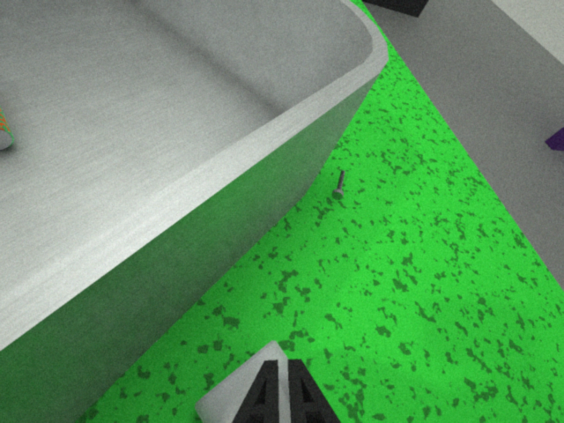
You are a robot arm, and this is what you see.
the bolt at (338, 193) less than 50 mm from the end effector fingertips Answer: No
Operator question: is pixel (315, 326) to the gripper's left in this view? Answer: No
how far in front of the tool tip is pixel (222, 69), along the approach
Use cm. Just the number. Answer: 13.9
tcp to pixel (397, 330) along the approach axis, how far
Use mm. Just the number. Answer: 56
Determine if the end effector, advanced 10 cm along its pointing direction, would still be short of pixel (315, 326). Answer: No
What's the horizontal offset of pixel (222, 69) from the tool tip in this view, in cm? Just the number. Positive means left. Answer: +4.2
